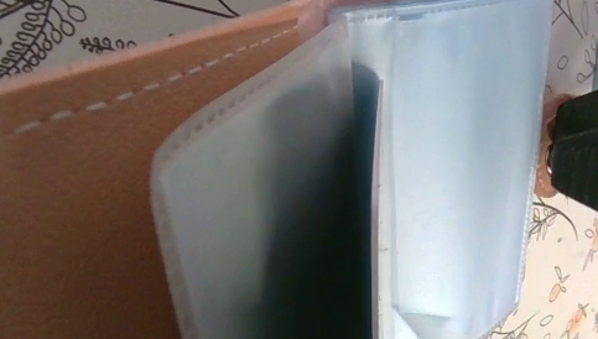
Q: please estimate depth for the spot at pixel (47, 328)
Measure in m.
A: approx. 0.079 m
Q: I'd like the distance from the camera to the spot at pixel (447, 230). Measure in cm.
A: approx. 12.6 cm
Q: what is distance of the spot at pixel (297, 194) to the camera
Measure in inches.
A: approx. 3.8 in
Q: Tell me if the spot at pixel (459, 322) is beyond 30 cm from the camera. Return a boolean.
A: false
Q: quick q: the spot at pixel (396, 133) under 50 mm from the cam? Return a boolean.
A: false
